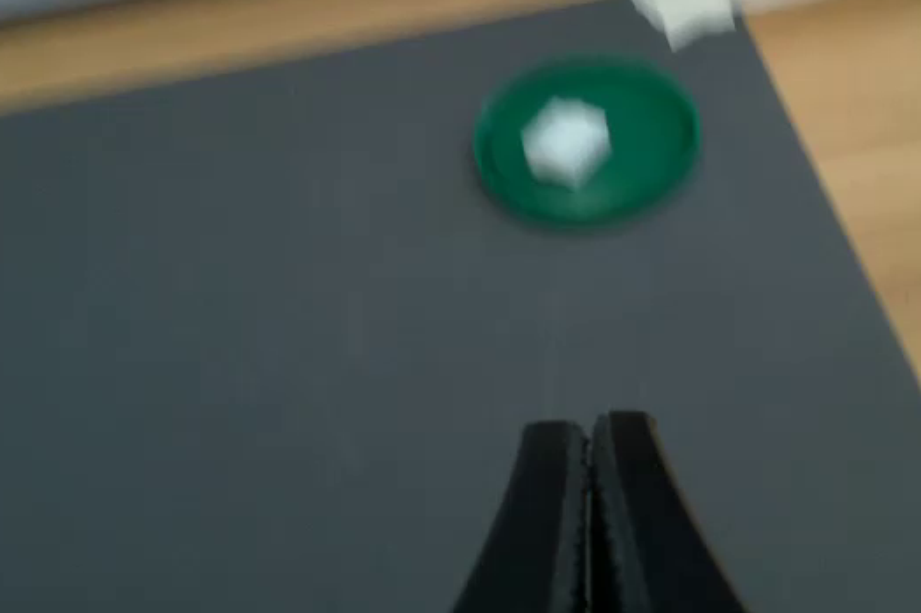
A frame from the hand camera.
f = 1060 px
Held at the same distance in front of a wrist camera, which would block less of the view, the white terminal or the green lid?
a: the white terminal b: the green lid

a

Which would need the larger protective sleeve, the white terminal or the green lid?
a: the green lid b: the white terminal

a

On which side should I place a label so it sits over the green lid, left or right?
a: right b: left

a

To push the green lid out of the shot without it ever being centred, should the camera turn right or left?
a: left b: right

a

